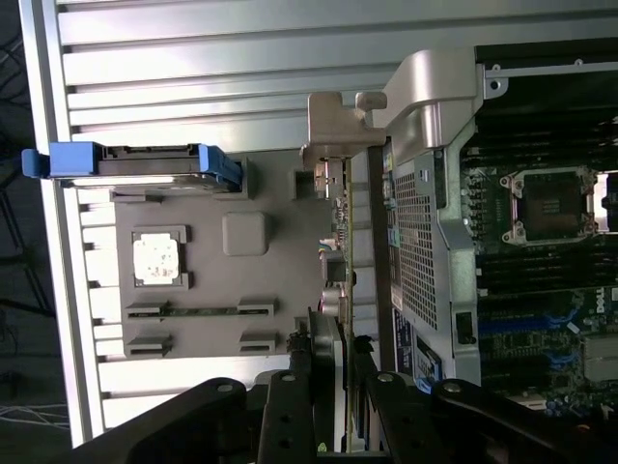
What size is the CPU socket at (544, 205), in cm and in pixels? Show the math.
Physical size ≈ 8.2 cm
Opposite edges: (511, 207), (592, 204)
Size in the image = √((592 − 511)² + (207 − 204)²) = 81 px
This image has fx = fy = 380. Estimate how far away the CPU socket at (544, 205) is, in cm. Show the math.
Distance from the camera = focal length × physical size ÷ size in the image = 380 × 8.2 ÷ 81 = 38.5 cm
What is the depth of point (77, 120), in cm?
38.7
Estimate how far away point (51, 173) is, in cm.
22.9
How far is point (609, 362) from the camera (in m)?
0.386
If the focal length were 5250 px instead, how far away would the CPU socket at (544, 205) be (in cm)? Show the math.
Distance from the camera = focal length × physical size ÷ size in the image = 5250 × 8.2 ÷ 81 = 531.5 cm
